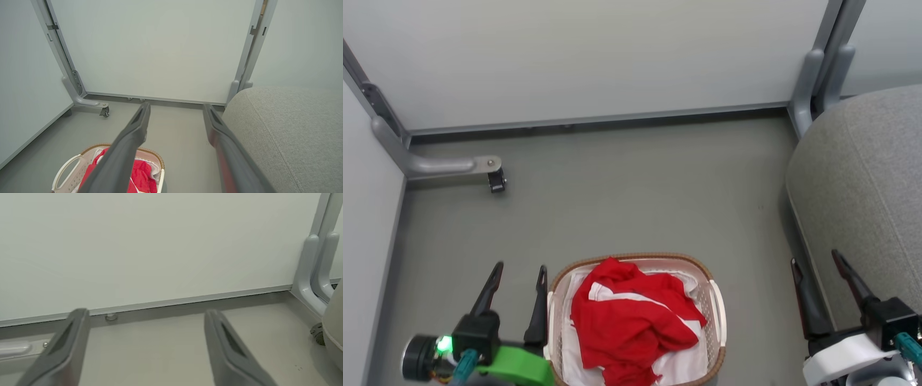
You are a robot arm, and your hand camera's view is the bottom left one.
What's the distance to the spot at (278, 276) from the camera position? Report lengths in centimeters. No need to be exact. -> 93 cm
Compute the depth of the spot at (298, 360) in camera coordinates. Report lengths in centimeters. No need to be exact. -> 79 cm
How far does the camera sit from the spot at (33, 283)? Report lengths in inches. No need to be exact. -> 29 in
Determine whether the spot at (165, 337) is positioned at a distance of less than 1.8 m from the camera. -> yes
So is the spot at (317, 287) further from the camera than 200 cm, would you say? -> no
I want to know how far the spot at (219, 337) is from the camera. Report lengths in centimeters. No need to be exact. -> 10 cm
